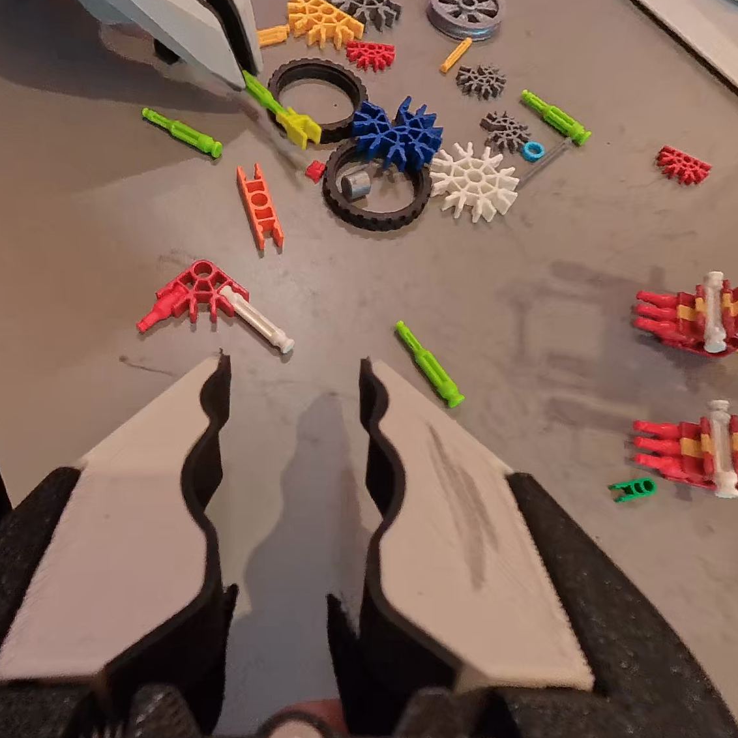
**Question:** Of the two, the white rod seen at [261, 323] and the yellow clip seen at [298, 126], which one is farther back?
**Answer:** The yellow clip

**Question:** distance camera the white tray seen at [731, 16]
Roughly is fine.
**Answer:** 0.33 m

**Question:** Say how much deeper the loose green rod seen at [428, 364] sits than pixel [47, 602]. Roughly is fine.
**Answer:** 0.13 m

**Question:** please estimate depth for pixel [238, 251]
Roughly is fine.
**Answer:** 0.20 m

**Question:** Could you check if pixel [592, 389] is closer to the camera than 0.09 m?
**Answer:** No

